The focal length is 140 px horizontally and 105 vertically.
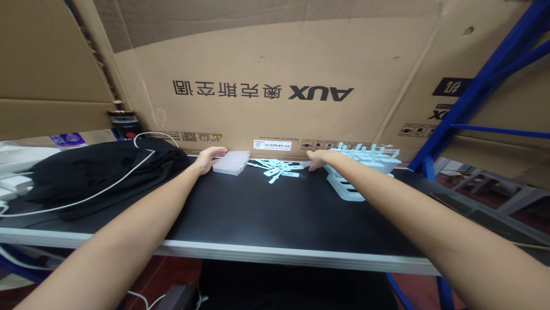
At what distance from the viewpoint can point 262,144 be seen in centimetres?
53.8

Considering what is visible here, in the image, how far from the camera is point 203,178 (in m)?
0.394

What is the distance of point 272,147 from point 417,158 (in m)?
0.559

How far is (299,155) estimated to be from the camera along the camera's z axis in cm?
56.8

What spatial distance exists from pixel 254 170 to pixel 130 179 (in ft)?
1.070

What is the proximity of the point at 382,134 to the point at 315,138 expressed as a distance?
233mm

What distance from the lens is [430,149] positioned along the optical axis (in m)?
0.558

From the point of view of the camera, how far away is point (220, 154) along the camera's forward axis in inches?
20.12

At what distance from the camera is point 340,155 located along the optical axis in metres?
0.350

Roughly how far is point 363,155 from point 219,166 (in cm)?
46.5

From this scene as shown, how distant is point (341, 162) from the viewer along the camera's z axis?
0.325 meters

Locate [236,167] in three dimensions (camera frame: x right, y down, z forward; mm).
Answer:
(-118, 51, 418)

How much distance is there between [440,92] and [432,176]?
1.243 feet

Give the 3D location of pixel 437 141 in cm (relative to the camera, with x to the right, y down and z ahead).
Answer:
(56.6, -6.2, 54.2)

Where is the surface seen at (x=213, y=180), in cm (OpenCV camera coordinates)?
(-17.7, 9.6, 39.2)

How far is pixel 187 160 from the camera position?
47.6cm

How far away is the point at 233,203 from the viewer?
1.035 ft
